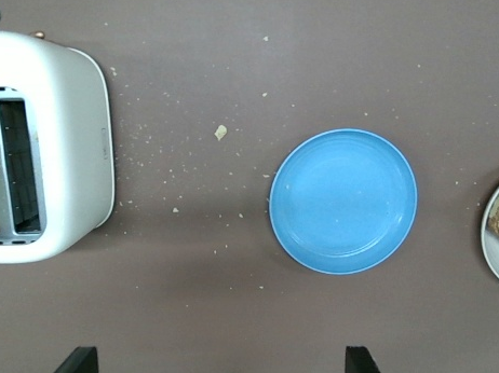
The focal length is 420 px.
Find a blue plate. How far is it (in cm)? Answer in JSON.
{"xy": [344, 193], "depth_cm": 57.5}
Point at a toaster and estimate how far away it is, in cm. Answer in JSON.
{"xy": [36, 91], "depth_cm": 38.3}
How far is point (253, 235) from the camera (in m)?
0.585
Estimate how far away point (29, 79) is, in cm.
38.0
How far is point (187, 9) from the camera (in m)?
0.524
